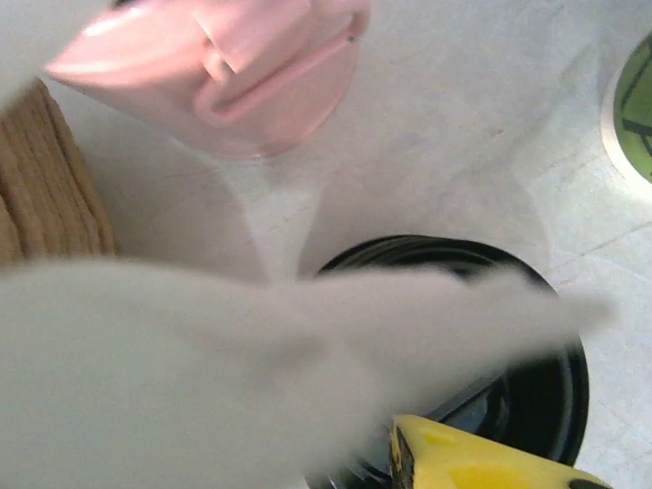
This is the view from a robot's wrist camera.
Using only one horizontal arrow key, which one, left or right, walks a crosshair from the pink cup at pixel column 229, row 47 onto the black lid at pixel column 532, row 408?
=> Right
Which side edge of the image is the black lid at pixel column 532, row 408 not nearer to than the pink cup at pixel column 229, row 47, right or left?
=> Left
